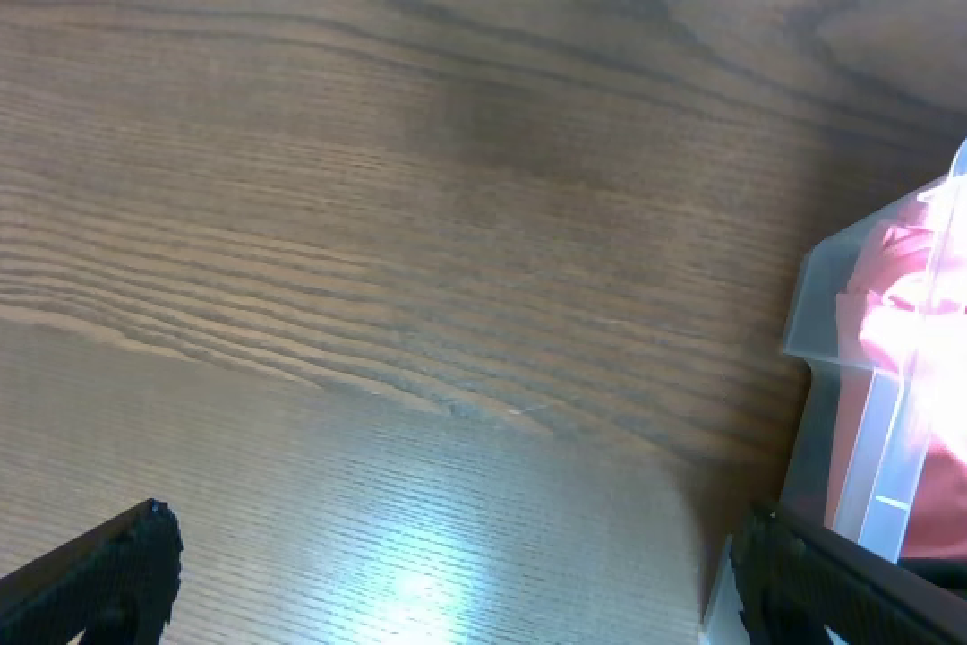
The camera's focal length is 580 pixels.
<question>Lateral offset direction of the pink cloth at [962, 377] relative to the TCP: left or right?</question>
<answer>right</answer>
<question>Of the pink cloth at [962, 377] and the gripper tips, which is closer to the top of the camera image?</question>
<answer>the pink cloth at [962, 377]</answer>
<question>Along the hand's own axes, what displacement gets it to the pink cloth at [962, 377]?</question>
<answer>19.7 centimetres to the right, 4.1 centimetres down and 11.5 centimetres forward</answer>
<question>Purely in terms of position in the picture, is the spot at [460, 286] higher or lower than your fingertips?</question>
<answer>higher</answer>
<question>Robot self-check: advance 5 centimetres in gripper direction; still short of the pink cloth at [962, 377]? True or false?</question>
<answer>true</answer>
